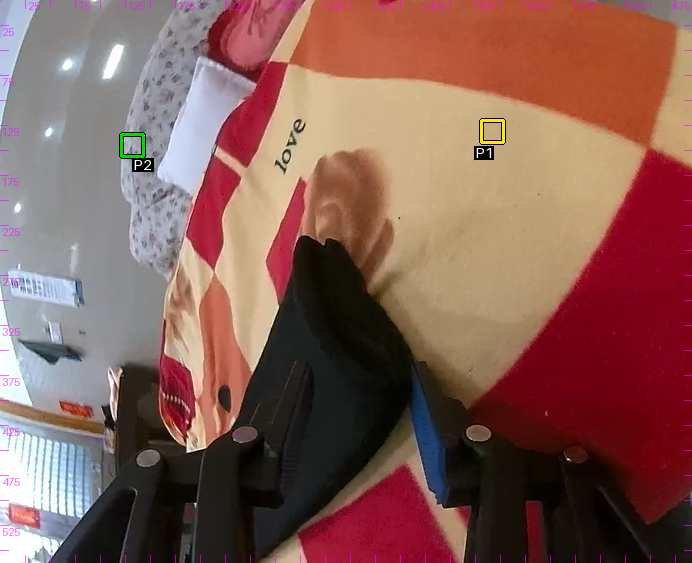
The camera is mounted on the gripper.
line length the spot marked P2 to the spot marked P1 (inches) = 47
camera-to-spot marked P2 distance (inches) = 35
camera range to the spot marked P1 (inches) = 4
